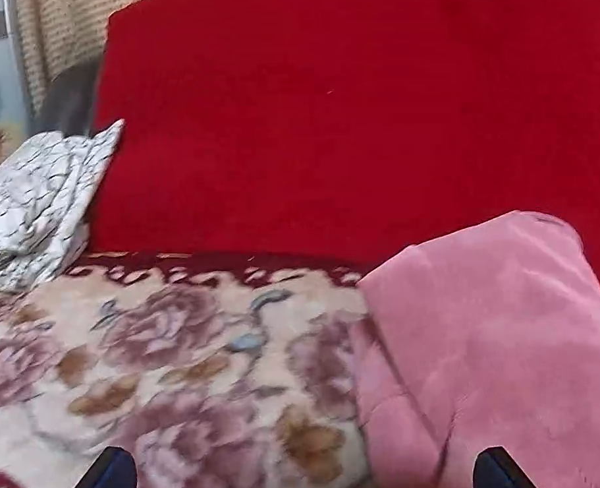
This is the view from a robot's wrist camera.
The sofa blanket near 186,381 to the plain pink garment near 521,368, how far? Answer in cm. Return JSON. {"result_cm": 25.3}
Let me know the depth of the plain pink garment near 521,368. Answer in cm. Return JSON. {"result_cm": 18.8}
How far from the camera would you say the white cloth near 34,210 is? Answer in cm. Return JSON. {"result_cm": 54.3}
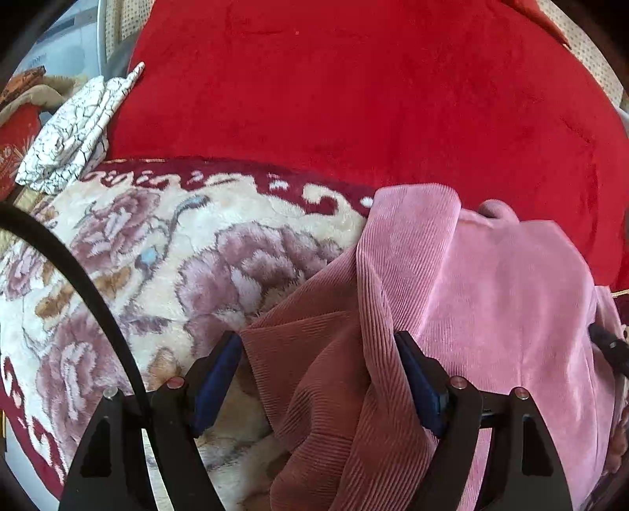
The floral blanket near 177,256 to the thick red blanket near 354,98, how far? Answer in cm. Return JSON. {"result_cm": 29.2}
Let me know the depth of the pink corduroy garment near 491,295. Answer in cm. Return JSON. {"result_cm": 14.0}
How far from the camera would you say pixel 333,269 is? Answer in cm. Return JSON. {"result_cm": 15.9}
